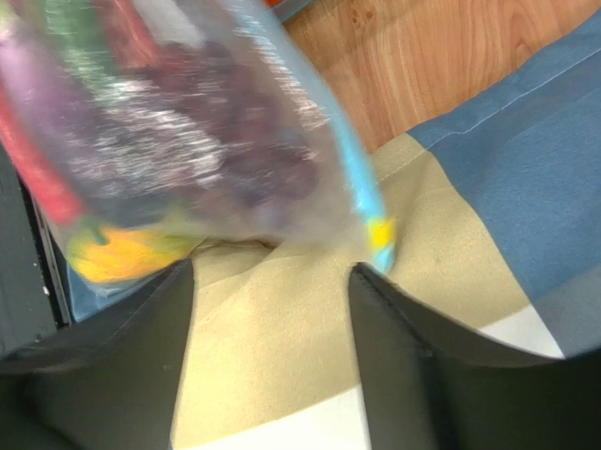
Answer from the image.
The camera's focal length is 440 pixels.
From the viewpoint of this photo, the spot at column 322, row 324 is 21.4 cm away.
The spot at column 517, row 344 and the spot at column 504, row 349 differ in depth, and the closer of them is the spot at column 504, row 349.
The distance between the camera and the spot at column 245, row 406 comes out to 21.1 cm.
